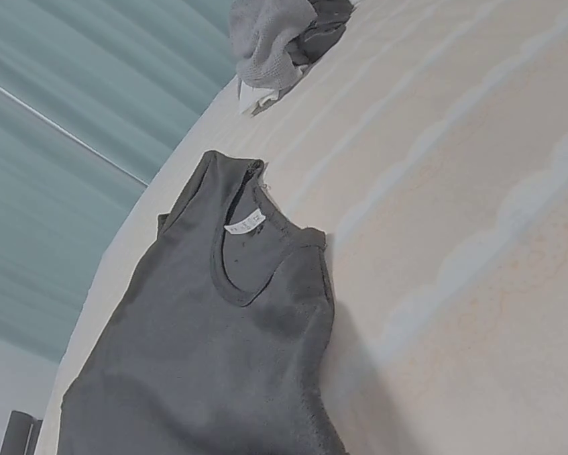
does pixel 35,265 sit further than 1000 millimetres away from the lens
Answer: Yes.
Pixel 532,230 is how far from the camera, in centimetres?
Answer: Approximately 9.5 centimetres.
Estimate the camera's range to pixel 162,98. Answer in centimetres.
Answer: I'd say 162.2 centimetres.
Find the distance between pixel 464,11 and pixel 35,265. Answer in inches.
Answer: That's roughly 93.3 inches.
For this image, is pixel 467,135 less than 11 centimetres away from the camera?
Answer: No.
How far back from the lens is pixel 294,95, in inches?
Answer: The camera is 16.9 inches from pixel 294,95.
